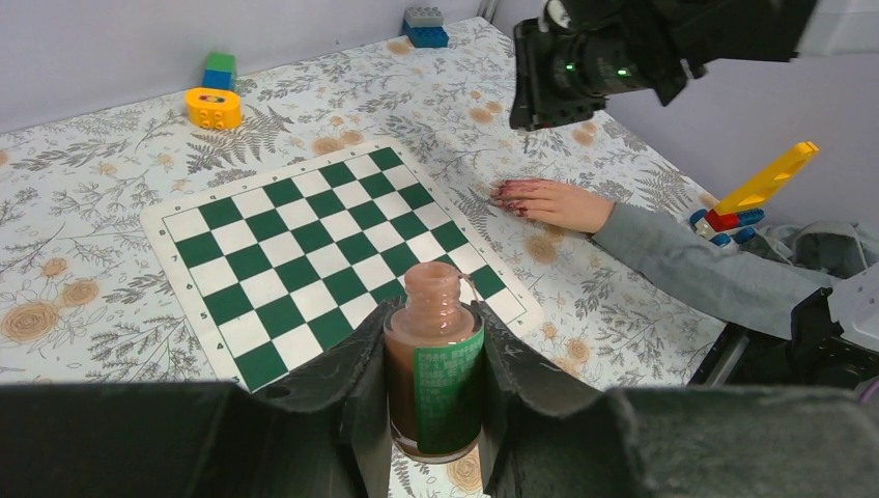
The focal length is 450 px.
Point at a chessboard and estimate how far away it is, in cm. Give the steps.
Location: (288, 248)
Opposite edges: (186, 313), (474, 230)
Size in pixels = sqrt((474 - 186)^2 + (313 - 230)^2) = 300 px
True size: about 33.4 cm
Depth = focal length * true size / size in pixels = 450 * 33.4 / 300 = 50.1 cm
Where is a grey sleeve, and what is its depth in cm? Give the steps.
Location: (745, 289)
Opposite edges: (695, 308), (718, 247)
Size in pixels = sqrt((718 - 695)^2 + (308 - 247)^2) = 65 px
True size: about 8.7 cm
Depth = focal length * true size / size in pixels = 450 * 8.7 / 65 = 60.2 cm
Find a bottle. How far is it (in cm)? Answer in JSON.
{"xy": [431, 327], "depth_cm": 10.1}
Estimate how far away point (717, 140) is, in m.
0.734
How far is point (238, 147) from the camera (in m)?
0.559
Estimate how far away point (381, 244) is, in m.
0.526
